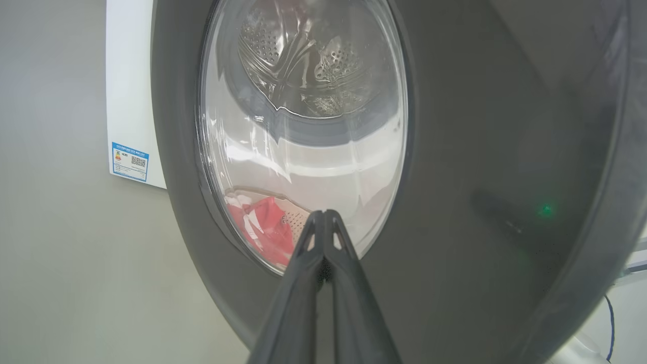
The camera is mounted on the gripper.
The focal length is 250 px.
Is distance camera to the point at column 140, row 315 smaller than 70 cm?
yes
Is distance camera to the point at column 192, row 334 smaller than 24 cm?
no
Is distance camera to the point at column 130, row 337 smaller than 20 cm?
no
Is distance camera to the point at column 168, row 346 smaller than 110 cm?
yes
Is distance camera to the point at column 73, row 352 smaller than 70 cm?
yes
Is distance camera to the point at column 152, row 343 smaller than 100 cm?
yes
